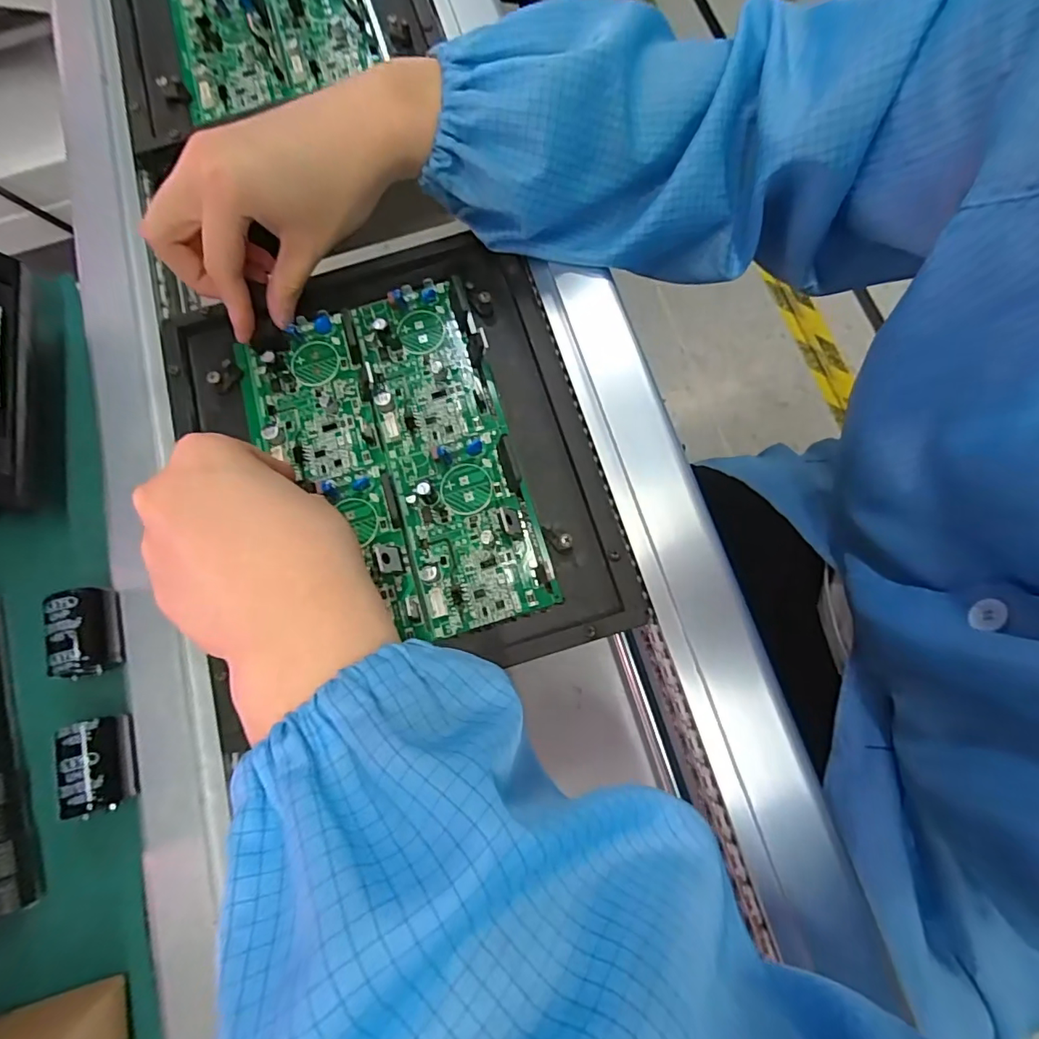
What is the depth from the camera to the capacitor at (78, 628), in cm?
27.2
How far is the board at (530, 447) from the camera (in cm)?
30.6
